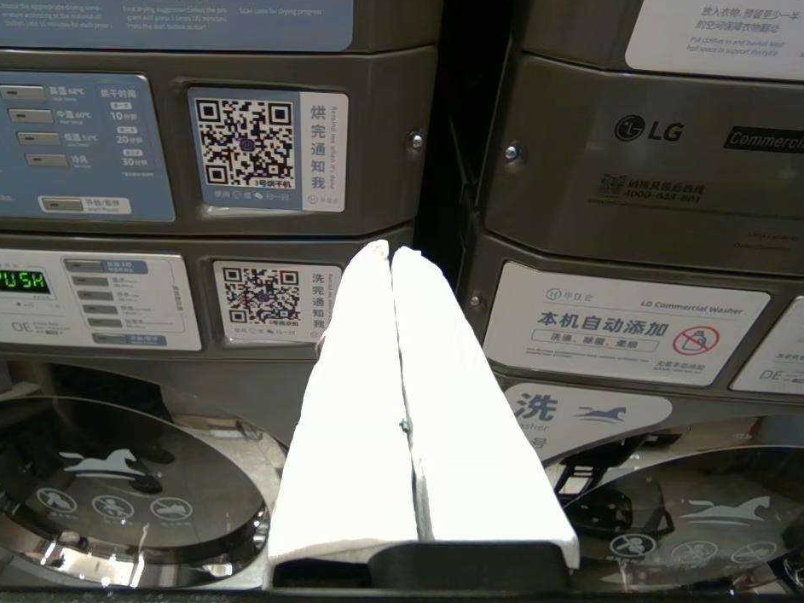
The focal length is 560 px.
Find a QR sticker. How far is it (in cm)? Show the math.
Position in the image: (245, 126)
Edge pixels: (200, 143), (295, 143)
Span in pixels = 295 - 200 = 95 px
True span ≈ 6.2 cm
Depth = focal length · true span / span in pixels = 560 · 6.2 / 95 = 36.5 cm
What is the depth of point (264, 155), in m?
0.37
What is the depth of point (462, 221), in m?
0.44
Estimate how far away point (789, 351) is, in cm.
43.6
